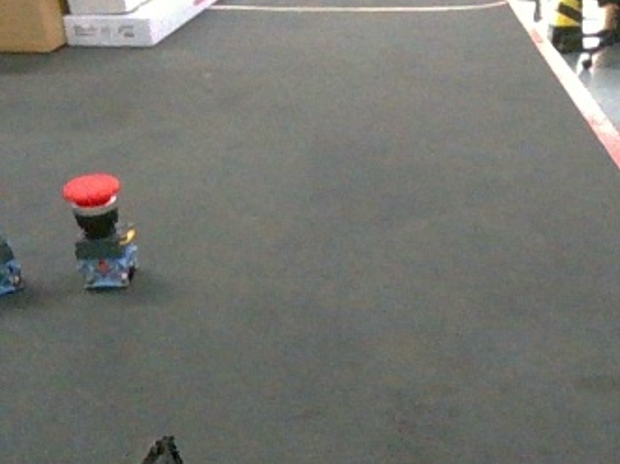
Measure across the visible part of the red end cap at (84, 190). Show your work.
Real size ≈ 3.8 cm
Endpoints: (62, 190), (118, 190)
Size in the image = 118 - 62 = 56 px
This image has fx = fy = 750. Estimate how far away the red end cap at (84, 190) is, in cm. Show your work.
Depth = focal length × real size / size in the image = 750 × 3.8 / 56 = 50.9 cm
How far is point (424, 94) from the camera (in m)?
0.988
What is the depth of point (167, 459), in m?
0.100
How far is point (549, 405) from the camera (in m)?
0.448
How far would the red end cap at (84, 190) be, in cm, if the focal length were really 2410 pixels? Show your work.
Depth = focal length × real size / size in the image = 2410 × 3.8 / 56 = 163.5 cm
